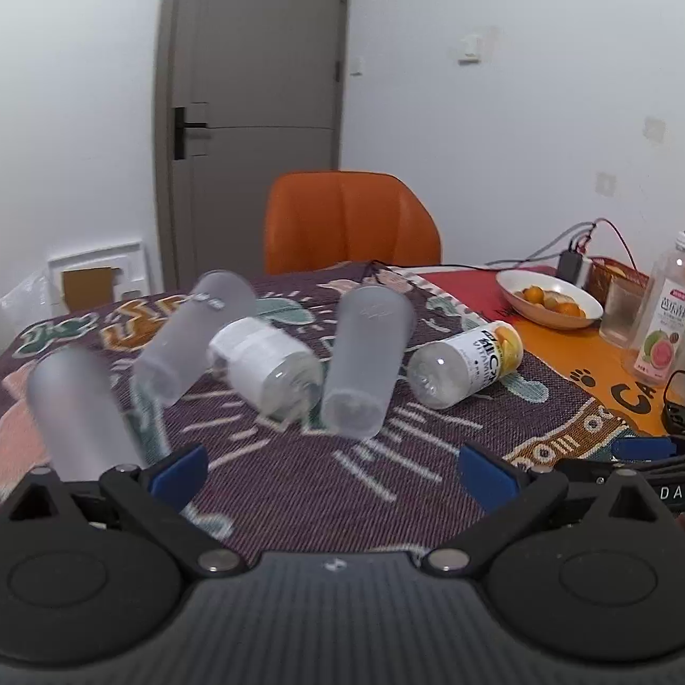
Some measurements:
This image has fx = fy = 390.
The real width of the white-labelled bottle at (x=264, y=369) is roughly 7 cm.
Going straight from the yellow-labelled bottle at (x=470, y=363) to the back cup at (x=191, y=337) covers 26 cm.
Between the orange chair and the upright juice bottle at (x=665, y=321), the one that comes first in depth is the upright juice bottle.
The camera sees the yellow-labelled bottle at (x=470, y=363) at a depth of 34 cm.
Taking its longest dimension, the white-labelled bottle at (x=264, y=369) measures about 11 cm.
